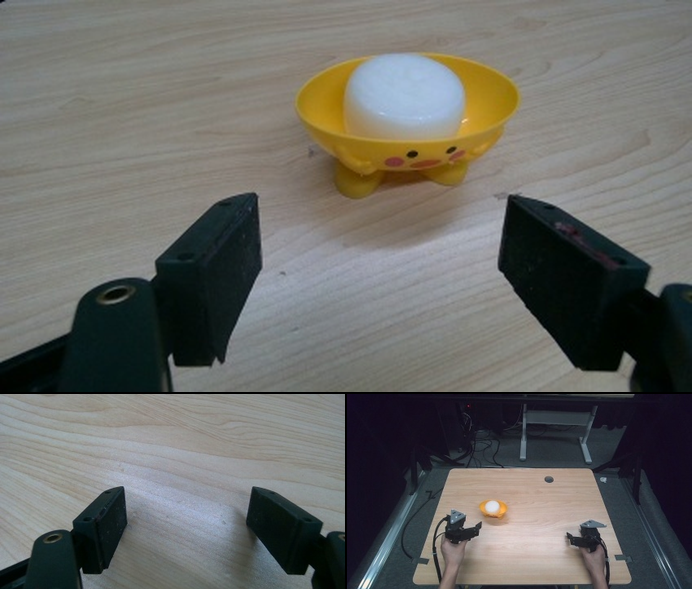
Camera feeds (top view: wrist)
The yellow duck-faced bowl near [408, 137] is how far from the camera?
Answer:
Roughly 18 centimetres from the viewpoint.
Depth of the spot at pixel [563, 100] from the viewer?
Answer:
I'd estimate 29 centimetres.
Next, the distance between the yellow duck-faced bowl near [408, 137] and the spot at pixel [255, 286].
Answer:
Roughly 11 centimetres.
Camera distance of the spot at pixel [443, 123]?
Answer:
Its depth is about 18 centimetres.
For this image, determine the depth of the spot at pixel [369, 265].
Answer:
That's 20 centimetres.
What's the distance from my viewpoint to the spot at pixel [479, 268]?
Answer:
Depth: 20 centimetres.
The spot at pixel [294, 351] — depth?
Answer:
Roughly 17 centimetres.
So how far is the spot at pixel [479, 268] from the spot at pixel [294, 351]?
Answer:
Roughly 11 centimetres in a straight line.
